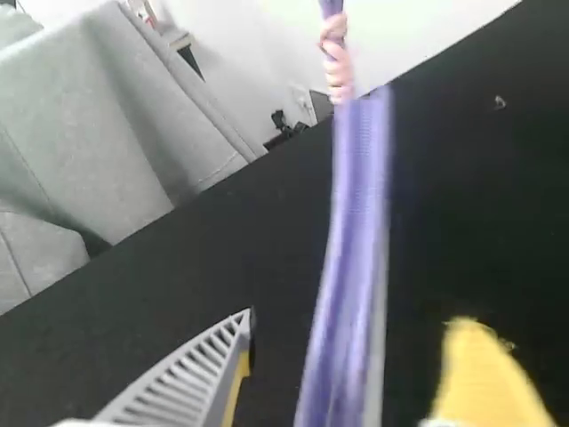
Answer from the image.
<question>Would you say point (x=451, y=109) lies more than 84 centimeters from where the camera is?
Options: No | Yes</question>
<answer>No</answer>
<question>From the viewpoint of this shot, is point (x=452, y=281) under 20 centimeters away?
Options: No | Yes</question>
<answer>No</answer>
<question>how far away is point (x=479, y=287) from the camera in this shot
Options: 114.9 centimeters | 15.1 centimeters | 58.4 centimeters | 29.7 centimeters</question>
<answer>29.7 centimeters</answer>
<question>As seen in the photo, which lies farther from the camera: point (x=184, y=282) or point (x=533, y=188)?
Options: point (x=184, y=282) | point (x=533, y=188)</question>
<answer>point (x=184, y=282)</answer>
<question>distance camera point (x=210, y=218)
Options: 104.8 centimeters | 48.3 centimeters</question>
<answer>48.3 centimeters</answer>
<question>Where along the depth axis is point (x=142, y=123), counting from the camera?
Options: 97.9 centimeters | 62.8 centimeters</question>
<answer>62.8 centimeters</answer>
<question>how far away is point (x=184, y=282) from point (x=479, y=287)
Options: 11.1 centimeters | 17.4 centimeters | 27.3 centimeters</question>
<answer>27.3 centimeters</answer>
